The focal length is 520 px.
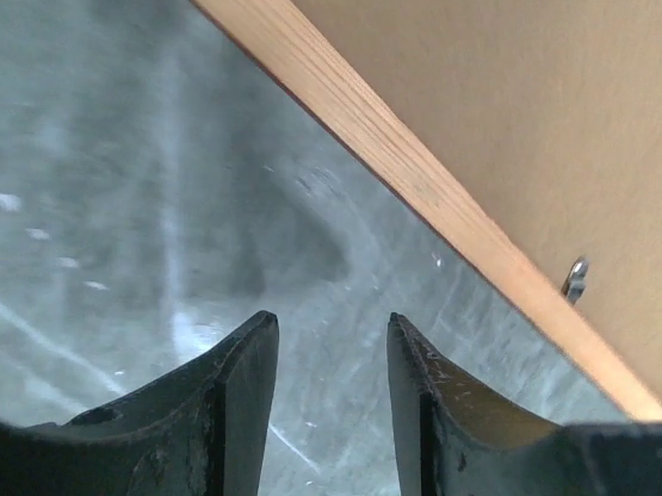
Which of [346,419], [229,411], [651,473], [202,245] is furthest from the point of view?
[346,419]

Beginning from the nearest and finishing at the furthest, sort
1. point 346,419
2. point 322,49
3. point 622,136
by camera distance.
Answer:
point 322,49, point 622,136, point 346,419

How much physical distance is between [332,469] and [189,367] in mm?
123

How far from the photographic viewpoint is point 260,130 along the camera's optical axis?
0.14 meters

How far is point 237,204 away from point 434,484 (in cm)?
10.0

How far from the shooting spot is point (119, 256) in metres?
0.14

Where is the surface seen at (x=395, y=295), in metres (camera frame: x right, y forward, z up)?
(0.022, 0.177, -0.016)

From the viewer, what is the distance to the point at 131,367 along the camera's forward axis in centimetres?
15.5

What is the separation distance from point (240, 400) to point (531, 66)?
122mm

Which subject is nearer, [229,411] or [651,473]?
[651,473]

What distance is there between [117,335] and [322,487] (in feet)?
0.35

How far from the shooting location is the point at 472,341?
199mm

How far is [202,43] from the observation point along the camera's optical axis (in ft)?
0.42

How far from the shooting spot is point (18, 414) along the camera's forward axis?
5.88 inches

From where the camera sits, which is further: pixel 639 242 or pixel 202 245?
pixel 639 242

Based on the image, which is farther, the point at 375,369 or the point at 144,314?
the point at 375,369

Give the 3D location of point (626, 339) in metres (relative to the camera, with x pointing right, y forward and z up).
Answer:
(0.129, 0.216, -0.040)

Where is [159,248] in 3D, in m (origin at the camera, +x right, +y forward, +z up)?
(-0.047, 0.144, 0.000)

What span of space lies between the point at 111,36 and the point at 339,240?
0.08m

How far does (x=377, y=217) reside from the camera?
0.535 feet

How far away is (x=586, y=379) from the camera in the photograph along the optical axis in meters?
0.23

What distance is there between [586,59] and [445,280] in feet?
0.27

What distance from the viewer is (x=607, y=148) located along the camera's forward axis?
170mm
